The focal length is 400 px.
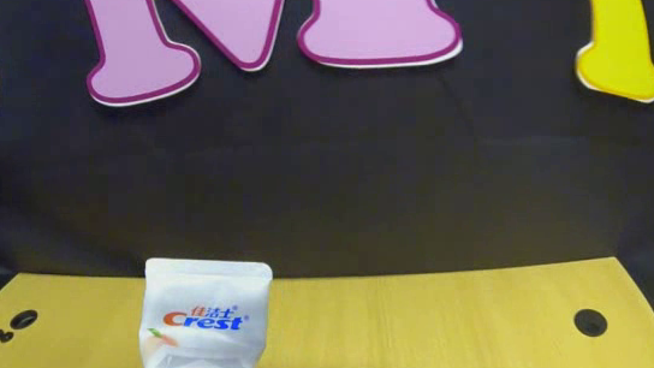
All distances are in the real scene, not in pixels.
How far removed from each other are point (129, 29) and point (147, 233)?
0.32 meters

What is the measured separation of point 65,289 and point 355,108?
23.02 inches

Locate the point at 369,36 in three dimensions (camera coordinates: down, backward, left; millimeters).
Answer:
(-153, -338, -50)

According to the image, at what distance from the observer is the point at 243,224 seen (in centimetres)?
47.2

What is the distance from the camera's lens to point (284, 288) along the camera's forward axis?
536 millimetres

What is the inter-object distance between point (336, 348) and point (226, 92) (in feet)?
1.12

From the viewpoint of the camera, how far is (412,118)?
390 millimetres

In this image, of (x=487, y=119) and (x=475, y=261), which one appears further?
(x=475, y=261)

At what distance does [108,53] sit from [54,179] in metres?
0.22

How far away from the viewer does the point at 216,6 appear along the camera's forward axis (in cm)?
30.8

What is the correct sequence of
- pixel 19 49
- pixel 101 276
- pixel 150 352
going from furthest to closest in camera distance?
pixel 101 276
pixel 19 49
pixel 150 352

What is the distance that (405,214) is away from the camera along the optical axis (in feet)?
1.53

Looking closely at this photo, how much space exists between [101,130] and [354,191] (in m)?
0.29

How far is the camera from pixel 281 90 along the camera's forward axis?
36.3 cm

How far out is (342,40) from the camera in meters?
0.34

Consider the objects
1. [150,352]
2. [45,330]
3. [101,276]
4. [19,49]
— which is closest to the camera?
[150,352]

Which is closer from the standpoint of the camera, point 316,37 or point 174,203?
point 316,37

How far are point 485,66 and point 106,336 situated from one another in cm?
60.6

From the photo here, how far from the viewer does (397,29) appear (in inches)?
13.22

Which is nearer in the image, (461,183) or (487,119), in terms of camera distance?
(487,119)

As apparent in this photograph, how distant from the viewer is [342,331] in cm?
44.8

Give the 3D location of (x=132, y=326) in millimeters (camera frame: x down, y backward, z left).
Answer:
(228, -458, 263)

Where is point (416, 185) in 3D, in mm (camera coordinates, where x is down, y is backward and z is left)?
(0, -441, -105)
